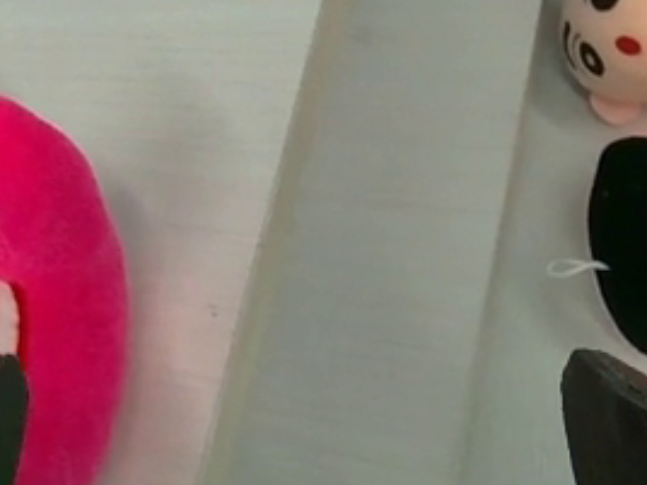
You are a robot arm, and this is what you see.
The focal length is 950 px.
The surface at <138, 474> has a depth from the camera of 249 millimetres.
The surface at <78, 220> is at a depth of 223 millimetres.
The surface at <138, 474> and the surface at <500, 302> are 380 millimetres apart.
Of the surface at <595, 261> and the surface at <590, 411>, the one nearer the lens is the surface at <590, 411>.
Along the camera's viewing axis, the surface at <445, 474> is 504 millimetres out.
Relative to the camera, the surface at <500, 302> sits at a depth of 593 millimetres.
